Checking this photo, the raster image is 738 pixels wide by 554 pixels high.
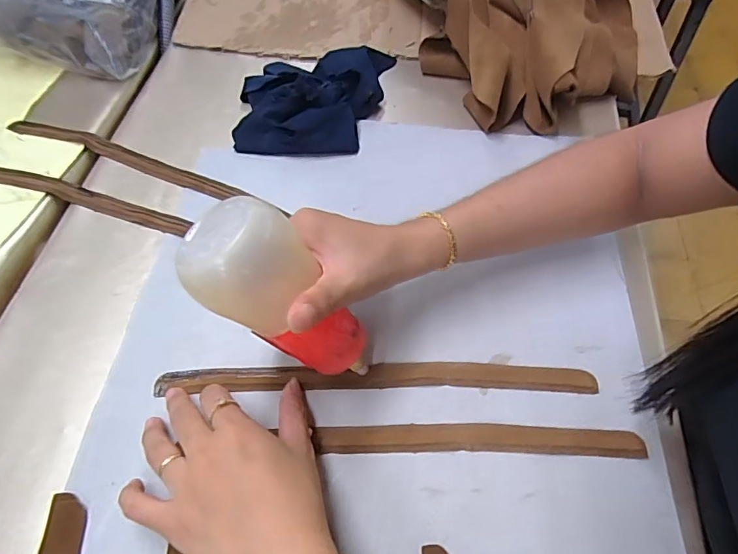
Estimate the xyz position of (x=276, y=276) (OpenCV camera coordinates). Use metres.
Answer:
(-0.050, 0.000, 0.265)

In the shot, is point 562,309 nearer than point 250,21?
Yes

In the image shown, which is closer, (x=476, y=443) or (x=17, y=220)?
(x=476, y=443)

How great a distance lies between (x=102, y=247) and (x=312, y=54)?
0.321m

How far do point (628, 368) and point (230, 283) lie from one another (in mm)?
296

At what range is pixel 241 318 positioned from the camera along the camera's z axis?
271 mm

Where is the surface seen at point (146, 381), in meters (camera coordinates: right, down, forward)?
(-0.164, 0.078, 0.359)

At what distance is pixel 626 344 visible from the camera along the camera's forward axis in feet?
1.218

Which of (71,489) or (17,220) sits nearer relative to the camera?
(71,489)

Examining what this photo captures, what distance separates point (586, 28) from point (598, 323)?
0.334 m

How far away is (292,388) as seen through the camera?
33.9cm

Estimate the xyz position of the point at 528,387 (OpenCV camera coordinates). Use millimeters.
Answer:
(120, 83, 355)

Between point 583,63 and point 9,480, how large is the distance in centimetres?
61.0

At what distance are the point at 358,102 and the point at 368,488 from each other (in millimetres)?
368

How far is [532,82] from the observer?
481mm

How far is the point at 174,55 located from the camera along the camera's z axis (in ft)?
1.869

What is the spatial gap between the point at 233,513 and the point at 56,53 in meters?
0.519

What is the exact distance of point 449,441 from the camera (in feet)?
1.095

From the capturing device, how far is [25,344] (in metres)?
0.377

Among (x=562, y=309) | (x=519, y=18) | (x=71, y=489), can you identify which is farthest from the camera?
(x=519, y=18)

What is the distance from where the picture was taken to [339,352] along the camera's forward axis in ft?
1.009

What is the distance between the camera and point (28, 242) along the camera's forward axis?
16.84 inches

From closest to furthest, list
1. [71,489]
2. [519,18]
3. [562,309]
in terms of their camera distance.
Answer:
[71,489], [562,309], [519,18]
